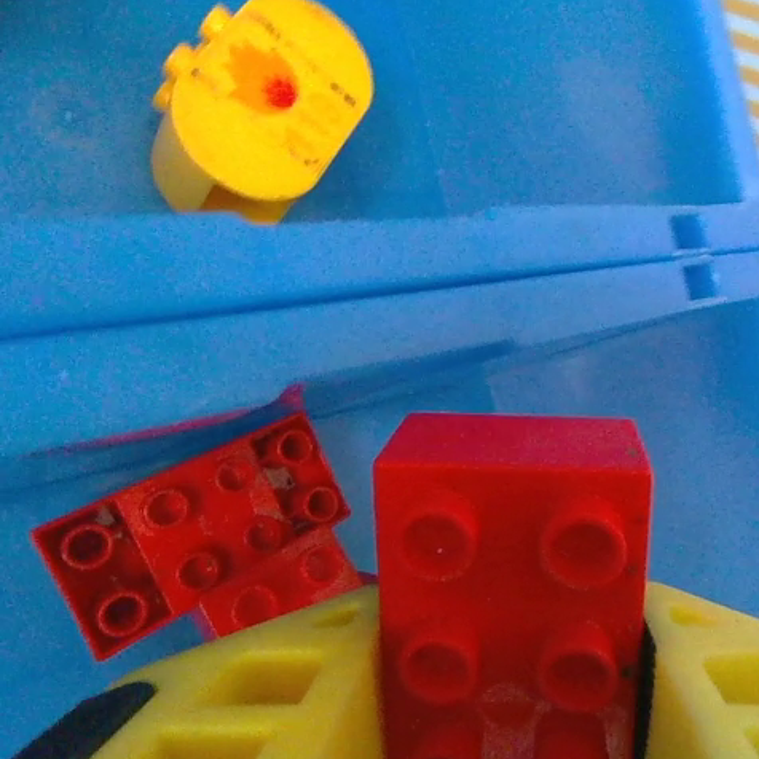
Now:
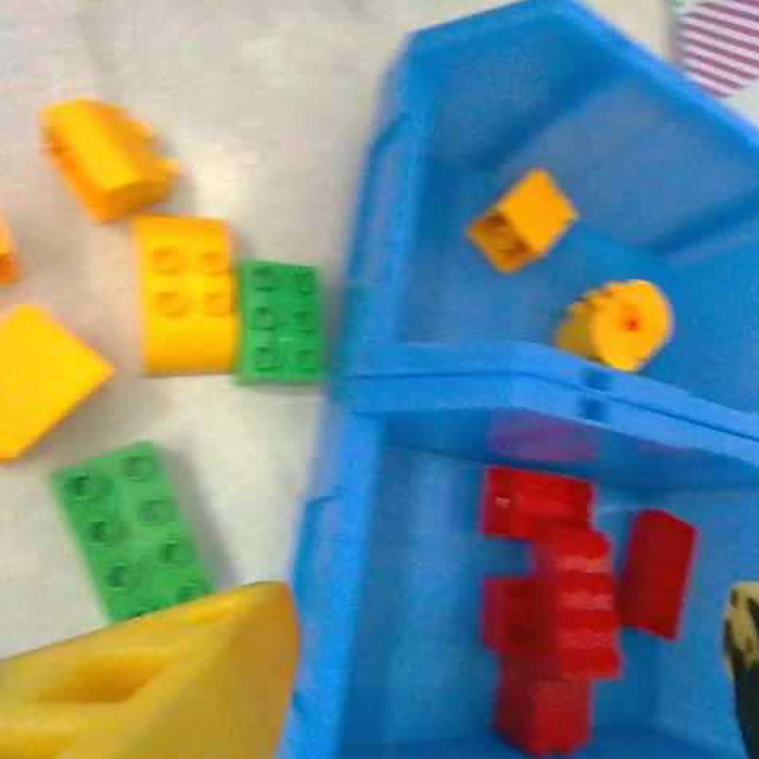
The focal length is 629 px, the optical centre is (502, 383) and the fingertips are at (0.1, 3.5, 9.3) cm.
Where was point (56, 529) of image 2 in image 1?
out of view
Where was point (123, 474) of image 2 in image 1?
out of view
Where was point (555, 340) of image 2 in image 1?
[155, 178]
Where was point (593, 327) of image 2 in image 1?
[178, 124]
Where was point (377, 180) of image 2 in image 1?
out of view
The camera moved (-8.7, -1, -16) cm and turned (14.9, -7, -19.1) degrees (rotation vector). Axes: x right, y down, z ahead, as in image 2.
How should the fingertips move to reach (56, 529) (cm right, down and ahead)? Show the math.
In image 1: out of view, so can't triangulate
Depth ≈ 21.5 cm
Right of the camera ≈ -15.5 cm
Down from the camera ≈ 5.1 cm
Offset = (right, down, depth) − fingertips = (-15.5, 5.1, 21.5) − (0.1, 3.5, 9.3) = (-15.6, 1.6, 12.2) cm
If I closed now, would that point be between the fingertips? no
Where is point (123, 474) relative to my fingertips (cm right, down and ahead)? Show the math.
In image 1: out of view, so can't triangulate
Depth ≈ 21.2 cm
Right of the camera = (x − centre x) × depth ÷ focal length = (123 − 502) × 21.2 ÷ 629 = -12.8 cm
Down from the camera = (y − centre y) × depth ÷ focal length = (474 − 383) × 21.2 ÷ 629 = 3.1 cm
Offset = (right, down, depth) − fingertips = (-12.8, 3.1, 21.2) − (0.1, 3.5, 9.3) = (-12.9, -0.4, 11.9) cm
If I closed now, would that point be between the fingertips? no
